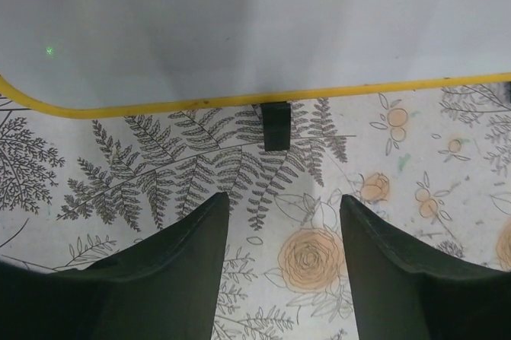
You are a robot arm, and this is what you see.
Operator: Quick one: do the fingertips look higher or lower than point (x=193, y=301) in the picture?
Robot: higher
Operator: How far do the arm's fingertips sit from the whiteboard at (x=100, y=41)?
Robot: approximately 95 millimetres
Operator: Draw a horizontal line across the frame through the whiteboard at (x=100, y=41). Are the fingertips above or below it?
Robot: below
